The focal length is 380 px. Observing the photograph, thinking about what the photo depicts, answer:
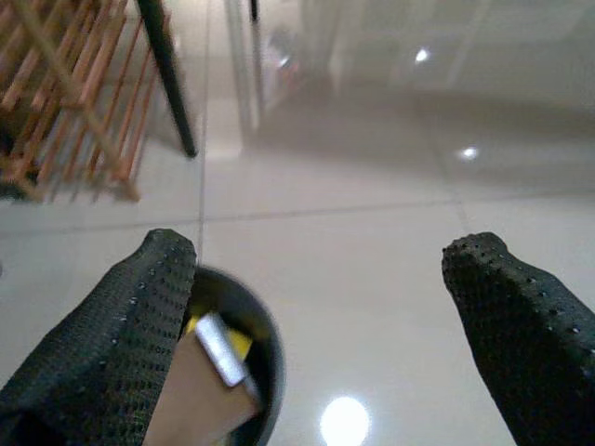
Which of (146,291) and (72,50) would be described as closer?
(146,291)

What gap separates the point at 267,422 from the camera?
1.182 ft

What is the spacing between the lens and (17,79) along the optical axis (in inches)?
22.15

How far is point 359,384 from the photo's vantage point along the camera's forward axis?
0.583m

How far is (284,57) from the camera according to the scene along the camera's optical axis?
3.322 ft

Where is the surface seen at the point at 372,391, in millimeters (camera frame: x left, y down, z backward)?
(-114, 267, -578)

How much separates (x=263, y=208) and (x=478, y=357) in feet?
2.281

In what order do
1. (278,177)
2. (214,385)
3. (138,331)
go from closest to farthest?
1. (138,331)
2. (214,385)
3. (278,177)

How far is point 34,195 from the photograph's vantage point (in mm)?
745

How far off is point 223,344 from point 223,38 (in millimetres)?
891

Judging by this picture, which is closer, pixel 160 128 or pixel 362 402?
pixel 362 402

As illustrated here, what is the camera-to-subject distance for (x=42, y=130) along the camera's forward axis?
0.746m

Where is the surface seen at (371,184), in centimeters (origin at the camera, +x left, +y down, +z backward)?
(-15.5, -7.3, -79.9)

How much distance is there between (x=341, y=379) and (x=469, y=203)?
17.67 inches

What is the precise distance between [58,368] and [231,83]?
983 mm

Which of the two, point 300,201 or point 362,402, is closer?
point 362,402

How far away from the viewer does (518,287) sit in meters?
0.070

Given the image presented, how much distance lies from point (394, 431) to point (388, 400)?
4.1 cm

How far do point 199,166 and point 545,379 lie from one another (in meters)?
0.811

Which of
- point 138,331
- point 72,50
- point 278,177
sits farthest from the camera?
point 278,177

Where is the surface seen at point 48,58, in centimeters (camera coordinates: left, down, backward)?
(32.3, -20.8, -48.4)

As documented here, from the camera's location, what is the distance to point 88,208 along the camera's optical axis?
756mm

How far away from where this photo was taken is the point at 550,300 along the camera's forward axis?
0.212ft
